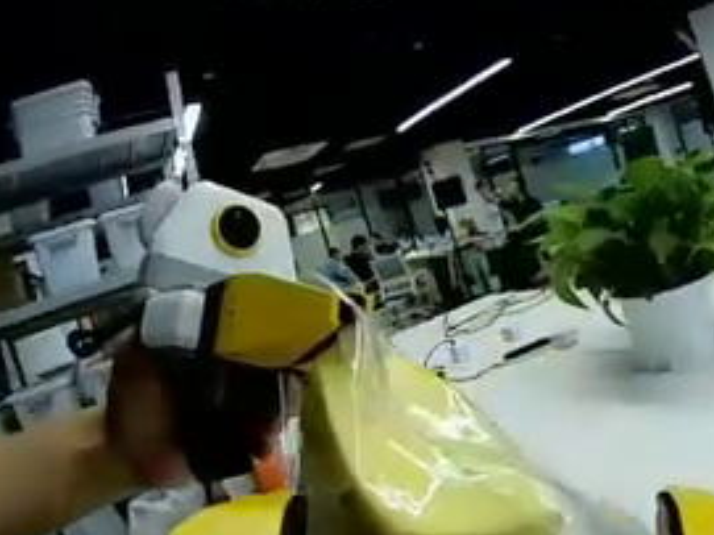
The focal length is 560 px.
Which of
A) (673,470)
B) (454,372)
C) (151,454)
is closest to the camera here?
(151,454)

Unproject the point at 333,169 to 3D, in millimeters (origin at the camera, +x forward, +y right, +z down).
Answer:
(6152, -281, -1079)

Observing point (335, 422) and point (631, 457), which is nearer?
point (335, 422)

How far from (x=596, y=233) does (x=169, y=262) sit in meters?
0.632

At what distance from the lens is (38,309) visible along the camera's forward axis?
1.871m

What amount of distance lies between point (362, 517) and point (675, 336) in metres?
0.742

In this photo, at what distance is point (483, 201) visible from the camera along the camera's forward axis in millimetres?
5743

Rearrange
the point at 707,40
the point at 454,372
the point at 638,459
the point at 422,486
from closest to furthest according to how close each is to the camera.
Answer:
the point at 422,486 < the point at 638,459 < the point at 454,372 < the point at 707,40

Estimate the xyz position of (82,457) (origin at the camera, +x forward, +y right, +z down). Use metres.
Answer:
(0.261, -0.152, 0.099)

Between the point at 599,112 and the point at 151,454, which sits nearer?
the point at 151,454

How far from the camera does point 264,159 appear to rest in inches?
233.59

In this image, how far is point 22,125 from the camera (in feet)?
6.849

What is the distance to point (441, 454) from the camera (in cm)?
11.1

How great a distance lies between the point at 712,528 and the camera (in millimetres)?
77

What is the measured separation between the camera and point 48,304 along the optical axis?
1891 mm

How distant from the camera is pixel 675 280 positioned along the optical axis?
0.684m

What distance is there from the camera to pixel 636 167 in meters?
0.673

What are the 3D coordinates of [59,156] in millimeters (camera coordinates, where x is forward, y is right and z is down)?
(1973, -1218, -419)

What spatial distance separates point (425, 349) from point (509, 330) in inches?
10.05

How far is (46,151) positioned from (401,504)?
229.1 cm

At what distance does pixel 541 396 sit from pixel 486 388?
0.157m

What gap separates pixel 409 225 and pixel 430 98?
1.401 metres

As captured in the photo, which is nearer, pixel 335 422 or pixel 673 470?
pixel 335 422
